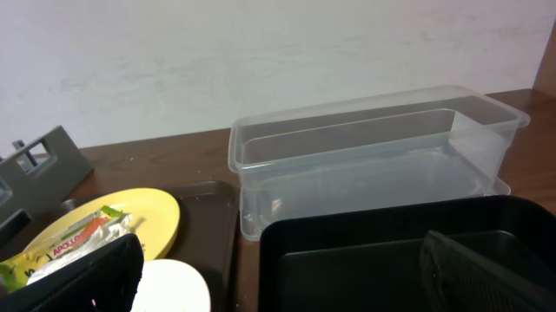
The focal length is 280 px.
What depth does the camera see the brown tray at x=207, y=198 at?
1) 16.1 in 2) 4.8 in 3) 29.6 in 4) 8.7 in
1) 16.1 in
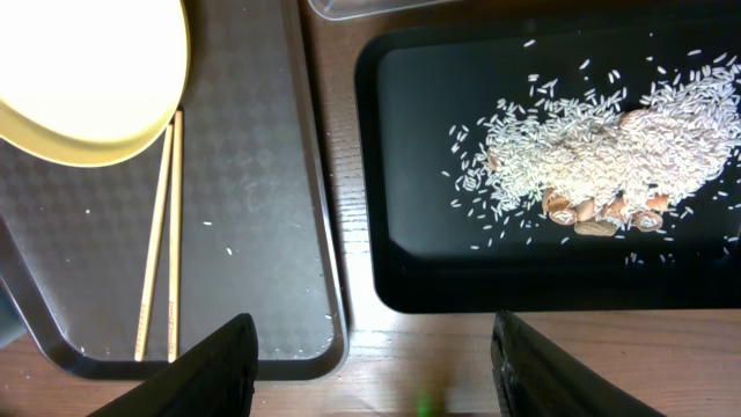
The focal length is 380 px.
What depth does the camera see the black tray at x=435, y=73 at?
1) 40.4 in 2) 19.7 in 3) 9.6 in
3) 9.6 in
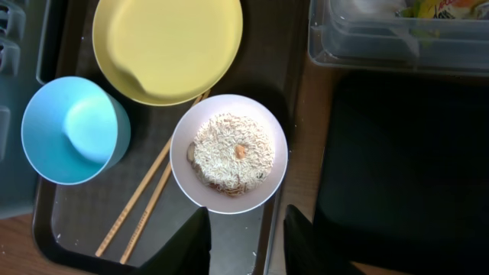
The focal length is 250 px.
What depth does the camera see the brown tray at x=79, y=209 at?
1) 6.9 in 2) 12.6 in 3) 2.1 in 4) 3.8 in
2) 12.6 in
